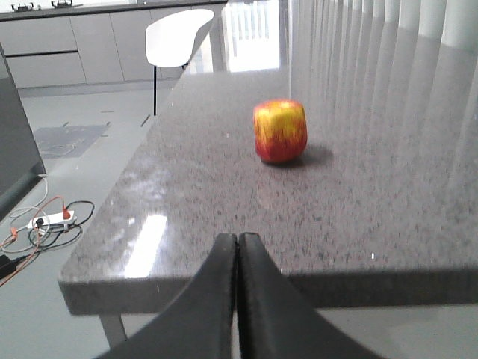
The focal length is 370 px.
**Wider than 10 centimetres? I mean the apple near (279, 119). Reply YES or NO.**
NO

